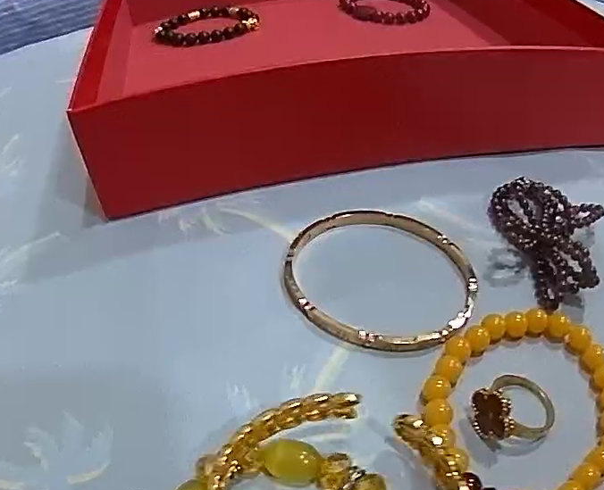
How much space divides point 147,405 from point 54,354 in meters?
0.040

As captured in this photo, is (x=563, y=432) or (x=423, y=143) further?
(x=423, y=143)

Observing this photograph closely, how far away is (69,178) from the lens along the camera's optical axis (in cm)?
23.2

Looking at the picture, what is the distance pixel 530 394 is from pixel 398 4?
32.3 centimetres

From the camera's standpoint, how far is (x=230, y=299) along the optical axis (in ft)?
0.562

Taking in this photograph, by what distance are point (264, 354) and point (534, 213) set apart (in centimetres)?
11.2

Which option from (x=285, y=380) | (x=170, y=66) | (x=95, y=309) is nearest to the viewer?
(x=285, y=380)

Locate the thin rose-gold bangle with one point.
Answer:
[380,282]

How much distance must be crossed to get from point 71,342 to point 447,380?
4.54 inches

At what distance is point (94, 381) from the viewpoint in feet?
0.496

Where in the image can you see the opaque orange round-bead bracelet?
(523, 425)

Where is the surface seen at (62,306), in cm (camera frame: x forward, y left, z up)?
(17.5, 8.2, -1.8)

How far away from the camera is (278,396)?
0.145 metres

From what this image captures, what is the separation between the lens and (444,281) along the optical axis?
17.3 centimetres

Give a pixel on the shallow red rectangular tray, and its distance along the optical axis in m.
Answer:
(362, 130), 0.202 m

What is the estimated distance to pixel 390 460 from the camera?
130mm

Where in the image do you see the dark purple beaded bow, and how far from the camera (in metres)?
(545, 242), 0.176 metres

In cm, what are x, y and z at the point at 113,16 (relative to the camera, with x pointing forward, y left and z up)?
(29.1, 10.8, 13.8)

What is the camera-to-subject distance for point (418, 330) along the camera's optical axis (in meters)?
0.159

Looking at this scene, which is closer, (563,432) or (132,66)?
(563,432)

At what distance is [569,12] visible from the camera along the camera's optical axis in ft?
0.840
